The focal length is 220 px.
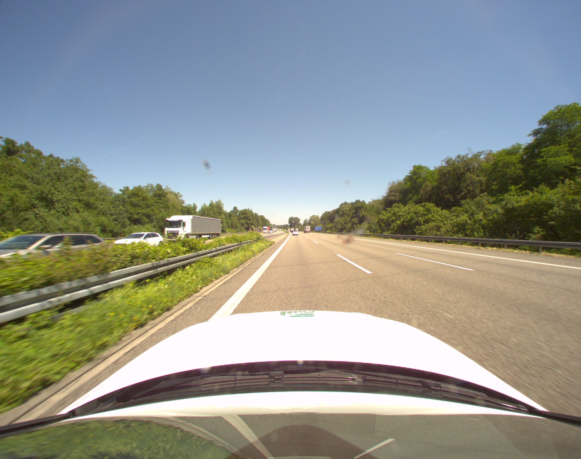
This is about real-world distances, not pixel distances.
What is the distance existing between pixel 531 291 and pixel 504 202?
60.1ft

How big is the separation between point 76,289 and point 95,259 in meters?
0.89

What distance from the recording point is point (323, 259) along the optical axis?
11.2 meters

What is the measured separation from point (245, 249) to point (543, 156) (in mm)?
42938

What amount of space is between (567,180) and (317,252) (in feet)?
53.8

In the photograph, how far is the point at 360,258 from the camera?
1135 centimetres

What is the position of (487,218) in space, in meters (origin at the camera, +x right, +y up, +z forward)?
(17.61, 0.89, 19.80)

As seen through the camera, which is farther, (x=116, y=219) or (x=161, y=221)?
(x=161, y=221)

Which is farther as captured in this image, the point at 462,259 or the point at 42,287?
the point at 462,259

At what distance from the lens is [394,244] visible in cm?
2091

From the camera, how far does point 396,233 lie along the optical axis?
34.8 m

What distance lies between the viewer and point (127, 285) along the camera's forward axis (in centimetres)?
428

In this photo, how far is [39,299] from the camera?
9.80 feet

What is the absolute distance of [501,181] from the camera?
32070 mm

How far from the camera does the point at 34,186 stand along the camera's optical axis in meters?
22.7

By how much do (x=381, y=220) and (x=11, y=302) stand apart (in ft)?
152

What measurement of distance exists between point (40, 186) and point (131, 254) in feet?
97.1

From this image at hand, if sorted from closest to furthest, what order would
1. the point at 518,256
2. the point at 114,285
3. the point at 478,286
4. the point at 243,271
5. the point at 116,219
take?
the point at 114,285 → the point at 478,286 → the point at 243,271 → the point at 518,256 → the point at 116,219

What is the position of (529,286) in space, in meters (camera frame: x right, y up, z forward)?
(5.91, -1.44, 5.46)

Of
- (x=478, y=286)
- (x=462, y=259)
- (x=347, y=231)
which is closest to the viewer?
(x=478, y=286)

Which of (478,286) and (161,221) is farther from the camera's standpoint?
(161,221)

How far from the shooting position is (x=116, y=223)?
97.9 feet

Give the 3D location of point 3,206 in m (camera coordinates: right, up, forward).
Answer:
(-24.95, 1.83, 18.60)
